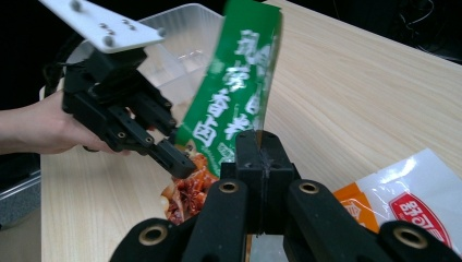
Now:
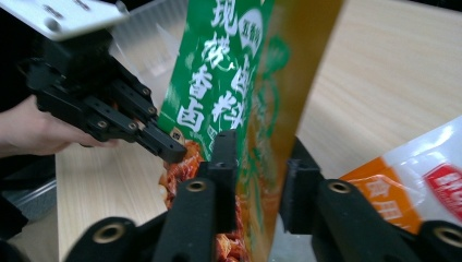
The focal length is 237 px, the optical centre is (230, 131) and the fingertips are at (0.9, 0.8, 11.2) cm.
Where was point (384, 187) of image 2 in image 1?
[355, 210]
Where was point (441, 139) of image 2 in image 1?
[405, 170]
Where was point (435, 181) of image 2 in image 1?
[398, 207]
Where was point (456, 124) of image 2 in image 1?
[417, 158]
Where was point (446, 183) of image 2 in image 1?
[406, 210]
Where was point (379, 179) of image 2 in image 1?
[352, 203]
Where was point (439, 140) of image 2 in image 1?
[403, 171]
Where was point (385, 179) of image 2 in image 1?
[357, 203]
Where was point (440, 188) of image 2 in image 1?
[402, 214]
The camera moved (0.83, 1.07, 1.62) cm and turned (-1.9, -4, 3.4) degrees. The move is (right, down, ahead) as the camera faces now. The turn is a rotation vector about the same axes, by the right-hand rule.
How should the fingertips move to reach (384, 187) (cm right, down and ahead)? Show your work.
In image 1: (355, 210)
Lens distortion: small
Without the rotation = (355, 210) rotated by (1.9, 4, -3.4) degrees = (380, 196)
Disparity in y = 196 − 187 = 9 px, too small to triangulate
Depth ≈ 15.9 cm
Right of the camera = (x − centre x) × depth ÷ focal length = (384 − 230) × 15.9 ÷ 237 = 10.3 cm
Down from the camera = (y − centre y) × depth ÷ focal length = (187 − 131) × 15.9 ÷ 237 = 3.8 cm
Offset = (right, down, depth) − fingertips = (10.3, 3.8, 15.9) − (0.9, 0.8, 11.2) = (9.4, 3.0, 4.7) cm
Between the fingers? no
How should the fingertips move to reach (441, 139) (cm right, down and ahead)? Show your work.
In image 1: (405, 170)
Lens distortion: small
Without the rotation = (405, 170) rotated by (1.9, 4, -3.4) degrees = (433, 152)
Disparity in y = 152 − 139 = 13 px
Pixels from centre = 152 − 131 = 21 px
Depth = (focal length × move down − pixels from centre × move ahead) ÷ disparity = (237 × 1.07 − 21 × 1.62) ÷ 13 = (253.59 − 34.02) ÷ 13 = 219.57 ÷ 13 = 16.9 cm
Right of the camera ≈ 15.2 cm
Down from the camera ≈ 0.5 cm
Offset = (right, down, depth) − fingertips = (15.2, 0.5, 16.9) − (0.9, 0.8, 11.2) = (14.3, -0.3, 5.7) cm
Between the fingers? no
